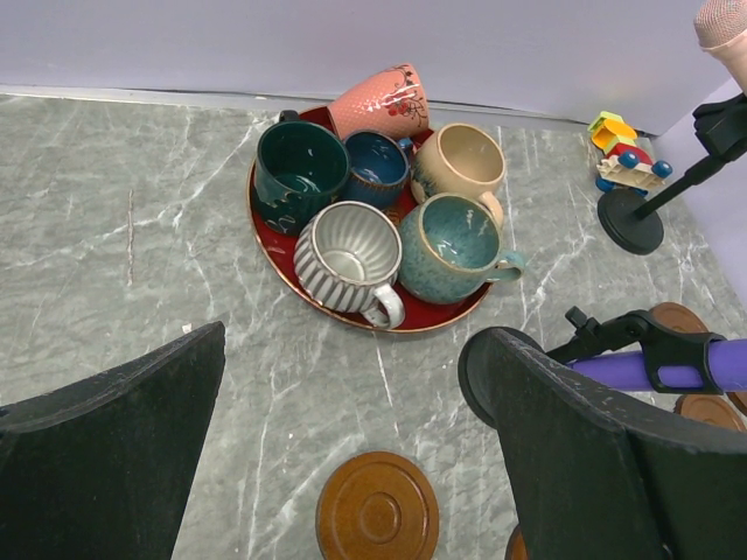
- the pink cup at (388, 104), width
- Looks like 6.6 centimetres.
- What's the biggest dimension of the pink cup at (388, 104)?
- That's around 10.5 centimetres.
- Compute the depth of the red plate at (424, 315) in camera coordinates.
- Its depth is about 48.6 centimetres.
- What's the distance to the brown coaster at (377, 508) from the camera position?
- Estimated at 39.3 centimetres.
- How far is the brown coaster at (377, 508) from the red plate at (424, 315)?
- Somewhere around 19.2 centimetres.
